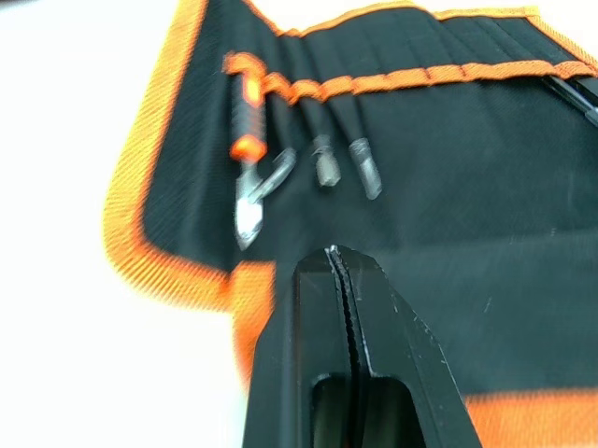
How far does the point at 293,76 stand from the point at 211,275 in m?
0.107

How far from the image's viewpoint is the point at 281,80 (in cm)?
16.5

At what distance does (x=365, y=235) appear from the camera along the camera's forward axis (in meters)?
0.116

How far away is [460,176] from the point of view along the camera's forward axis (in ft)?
0.431

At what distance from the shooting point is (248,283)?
4.09 inches

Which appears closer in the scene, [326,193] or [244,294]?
[244,294]

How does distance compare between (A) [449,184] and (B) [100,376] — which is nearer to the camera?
(B) [100,376]

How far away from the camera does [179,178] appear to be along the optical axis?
4.80 inches

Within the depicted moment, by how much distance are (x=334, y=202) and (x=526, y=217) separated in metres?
0.061

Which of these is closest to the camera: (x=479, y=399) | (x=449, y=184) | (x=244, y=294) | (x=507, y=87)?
(x=479, y=399)

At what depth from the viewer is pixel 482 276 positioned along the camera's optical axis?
4.02 inches

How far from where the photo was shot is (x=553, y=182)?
0.130m

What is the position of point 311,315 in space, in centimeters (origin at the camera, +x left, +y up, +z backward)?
(-0.2, -1.6, -6.6)

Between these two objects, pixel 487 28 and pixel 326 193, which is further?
pixel 487 28

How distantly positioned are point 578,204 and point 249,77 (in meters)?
0.130

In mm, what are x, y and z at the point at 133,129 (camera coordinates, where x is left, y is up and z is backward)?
(57, 33, -127)

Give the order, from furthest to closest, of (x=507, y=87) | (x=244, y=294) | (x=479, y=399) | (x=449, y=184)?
(x=507, y=87) → (x=449, y=184) → (x=244, y=294) → (x=479, y=399)

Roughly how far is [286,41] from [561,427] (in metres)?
0.189

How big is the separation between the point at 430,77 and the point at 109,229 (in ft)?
0.482

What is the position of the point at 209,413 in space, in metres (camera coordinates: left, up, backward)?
(0.021, -0.044, -0.085)

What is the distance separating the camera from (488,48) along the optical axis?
0.597 ft

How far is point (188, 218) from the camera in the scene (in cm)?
11.7

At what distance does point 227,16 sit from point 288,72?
38 millimetres
